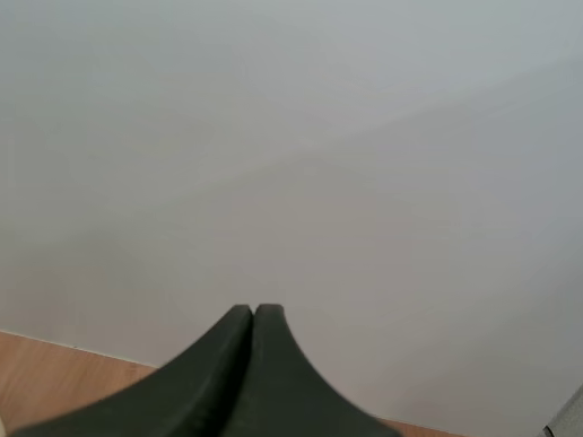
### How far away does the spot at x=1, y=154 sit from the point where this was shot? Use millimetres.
Roughly 413 millimetres

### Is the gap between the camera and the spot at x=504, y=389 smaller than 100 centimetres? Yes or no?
Yes

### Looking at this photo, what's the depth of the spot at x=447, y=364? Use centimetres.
Roughly 51.4 centimetres

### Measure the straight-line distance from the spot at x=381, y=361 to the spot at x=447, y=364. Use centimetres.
Roughly 7.8 centimetres

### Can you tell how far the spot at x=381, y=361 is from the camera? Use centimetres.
Roughly 52.0 centimetres

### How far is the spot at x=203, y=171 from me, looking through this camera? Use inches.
Roughly 16.0 inches

